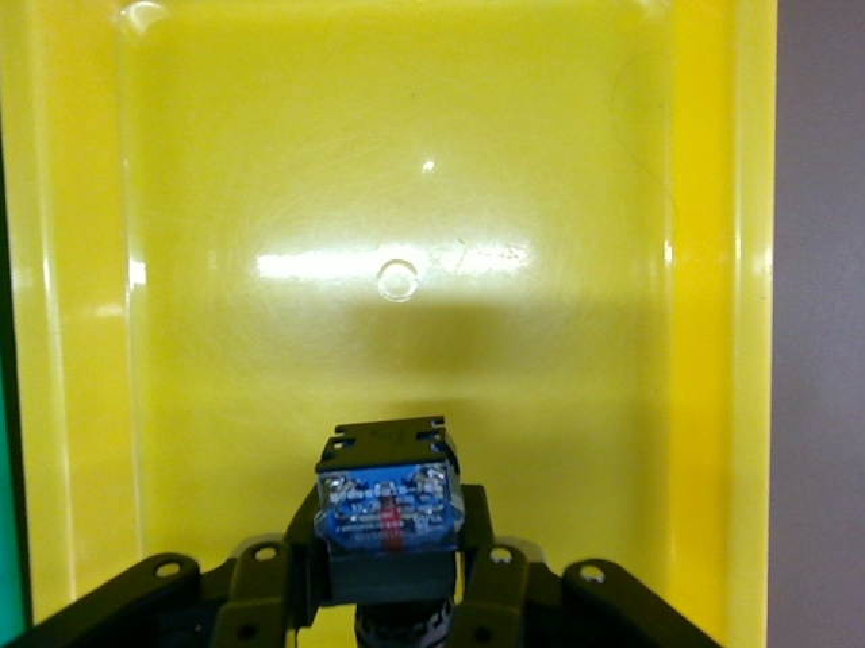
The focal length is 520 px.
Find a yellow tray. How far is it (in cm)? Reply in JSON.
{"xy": [203, 203], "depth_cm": 20.7}
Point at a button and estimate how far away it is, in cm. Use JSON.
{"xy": [385, 502], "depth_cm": 13.1}
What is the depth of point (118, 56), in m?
0.20
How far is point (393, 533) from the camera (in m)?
0.13
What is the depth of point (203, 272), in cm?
20.8
